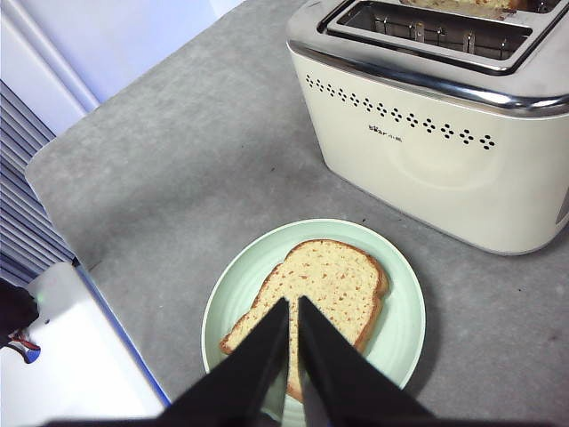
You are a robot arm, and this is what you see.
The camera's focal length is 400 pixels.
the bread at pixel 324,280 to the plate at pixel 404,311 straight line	7.5 cm
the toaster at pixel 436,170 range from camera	31.0 cm
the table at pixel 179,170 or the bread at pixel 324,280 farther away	the table
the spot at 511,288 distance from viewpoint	34.1 cm
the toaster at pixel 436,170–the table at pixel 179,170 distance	37.2 cm
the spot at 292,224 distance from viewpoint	42.2 cm
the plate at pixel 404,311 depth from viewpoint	35.1 cm
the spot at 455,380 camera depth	31.1 cm
